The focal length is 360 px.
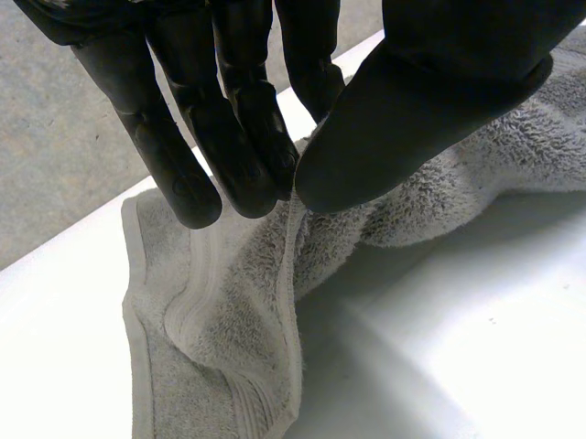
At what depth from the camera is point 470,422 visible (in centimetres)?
15.1

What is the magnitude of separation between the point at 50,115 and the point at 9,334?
0.337m

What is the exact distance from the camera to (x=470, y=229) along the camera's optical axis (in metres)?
0.227

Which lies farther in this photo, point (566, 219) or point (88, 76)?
point (88, 76)

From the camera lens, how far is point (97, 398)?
260mm

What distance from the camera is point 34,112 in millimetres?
545

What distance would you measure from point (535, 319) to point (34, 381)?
379mm

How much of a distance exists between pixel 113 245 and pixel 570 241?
47.5 centimetres

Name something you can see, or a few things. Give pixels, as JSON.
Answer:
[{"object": "towel", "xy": [228, 311]}]

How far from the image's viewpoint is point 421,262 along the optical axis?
0.734ft

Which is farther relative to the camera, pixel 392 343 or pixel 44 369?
pixel 44 369

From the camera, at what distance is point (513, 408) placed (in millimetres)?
149

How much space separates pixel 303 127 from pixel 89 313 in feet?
1.130

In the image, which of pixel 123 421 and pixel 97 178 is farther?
pixel 97 178

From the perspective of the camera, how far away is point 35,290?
0.465 m

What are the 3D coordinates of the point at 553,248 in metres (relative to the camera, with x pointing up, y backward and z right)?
(-0.014, -0.195, 0.142)

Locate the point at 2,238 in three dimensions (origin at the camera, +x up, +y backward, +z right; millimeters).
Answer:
(-26, -579, -474)

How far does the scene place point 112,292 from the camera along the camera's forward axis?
14.69 inches
